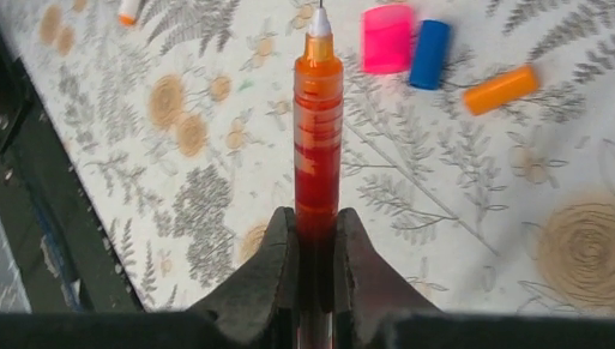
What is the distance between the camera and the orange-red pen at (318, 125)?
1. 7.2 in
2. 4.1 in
2.
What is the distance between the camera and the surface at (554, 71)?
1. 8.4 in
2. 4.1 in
1.
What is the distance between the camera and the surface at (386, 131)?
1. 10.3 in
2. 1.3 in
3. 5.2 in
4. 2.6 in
1.
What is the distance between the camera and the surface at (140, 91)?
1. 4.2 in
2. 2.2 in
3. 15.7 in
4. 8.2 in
3.
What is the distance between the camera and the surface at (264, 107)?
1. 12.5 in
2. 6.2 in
1.
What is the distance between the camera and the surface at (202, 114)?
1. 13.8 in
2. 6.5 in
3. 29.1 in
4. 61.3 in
1.
